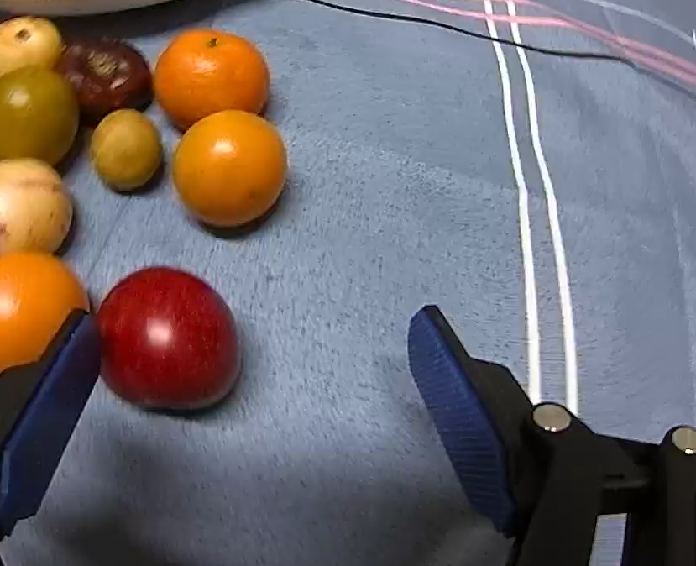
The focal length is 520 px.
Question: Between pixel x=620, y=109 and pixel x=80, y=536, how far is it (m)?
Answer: 0.282m

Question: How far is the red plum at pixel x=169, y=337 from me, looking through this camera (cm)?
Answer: 11.4cm

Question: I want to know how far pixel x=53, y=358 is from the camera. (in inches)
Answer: 3.3in

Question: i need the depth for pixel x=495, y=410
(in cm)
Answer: 8.3cm

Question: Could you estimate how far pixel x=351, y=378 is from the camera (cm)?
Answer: 15.3cm

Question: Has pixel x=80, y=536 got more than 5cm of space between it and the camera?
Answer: Yes

